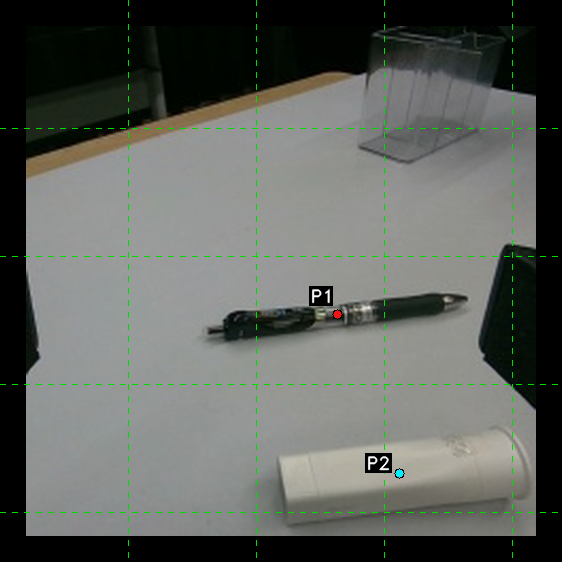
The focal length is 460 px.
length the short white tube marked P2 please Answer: 0.089 metres end to end.
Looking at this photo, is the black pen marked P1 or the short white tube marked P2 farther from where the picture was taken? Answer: The more distant is the black pen.
